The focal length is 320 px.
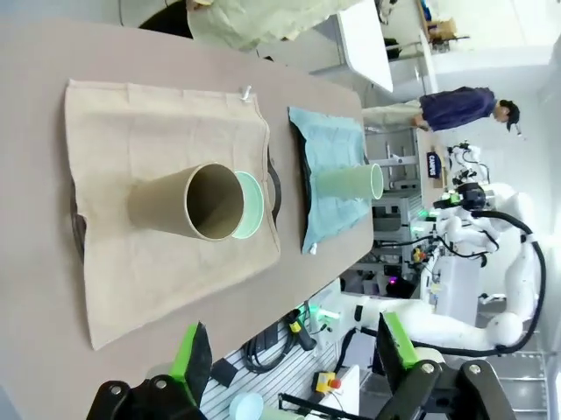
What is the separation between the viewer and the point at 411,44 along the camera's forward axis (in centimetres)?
320.9

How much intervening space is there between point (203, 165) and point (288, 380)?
908 millimetres

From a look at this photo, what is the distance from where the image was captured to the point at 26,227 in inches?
11.79

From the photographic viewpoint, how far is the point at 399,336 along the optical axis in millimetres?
108

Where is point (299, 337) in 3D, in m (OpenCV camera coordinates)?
(0.065, 0.393, 0.972)

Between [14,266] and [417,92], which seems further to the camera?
[417,92]

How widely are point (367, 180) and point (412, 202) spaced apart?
6.306ft

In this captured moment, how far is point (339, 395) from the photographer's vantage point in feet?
3.810

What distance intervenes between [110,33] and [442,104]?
8.417 ft

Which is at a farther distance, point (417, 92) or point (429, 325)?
point (417, 92)

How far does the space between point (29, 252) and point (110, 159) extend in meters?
0.166

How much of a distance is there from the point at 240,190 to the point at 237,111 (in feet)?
0.916

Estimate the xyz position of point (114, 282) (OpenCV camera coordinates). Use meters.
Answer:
(-0.225, 0.092, 0.389)

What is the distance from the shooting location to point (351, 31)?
112.9 cm

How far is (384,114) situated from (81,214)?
2755 millimetres

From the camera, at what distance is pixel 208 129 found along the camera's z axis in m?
0.524

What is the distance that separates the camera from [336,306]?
1.088 metres

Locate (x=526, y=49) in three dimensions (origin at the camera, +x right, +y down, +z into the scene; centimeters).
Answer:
(296.4, -199.0, 258.3)

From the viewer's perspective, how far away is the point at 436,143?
8.308ft

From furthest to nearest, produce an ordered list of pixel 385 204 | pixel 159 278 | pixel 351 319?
pixel 385 204
pixel 351 319
pixel 159 278

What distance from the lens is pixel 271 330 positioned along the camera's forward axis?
2.936ft

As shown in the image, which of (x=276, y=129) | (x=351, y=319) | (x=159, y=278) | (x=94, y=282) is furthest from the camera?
(x=351, y=319)
